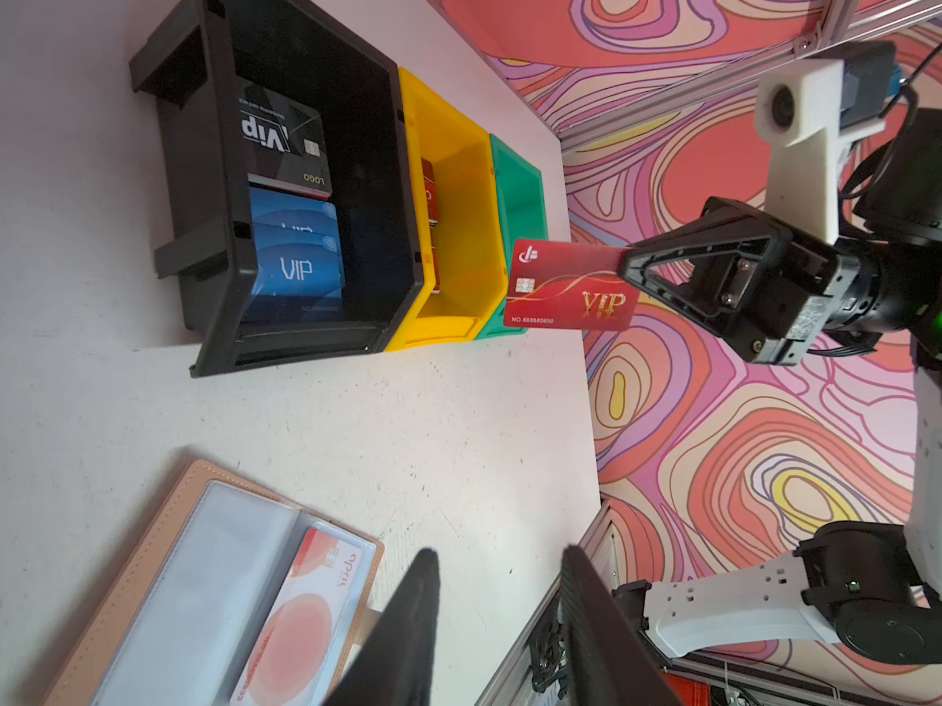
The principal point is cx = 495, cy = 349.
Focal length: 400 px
<question>How far is the red VIP card from the closed-fingertip point along each camera axis (x forward, y left, z up)? Report x, y, z in cm, measured from the fingertips.</question>
<answer>(14.3, -4.3, 8.3)</answer>
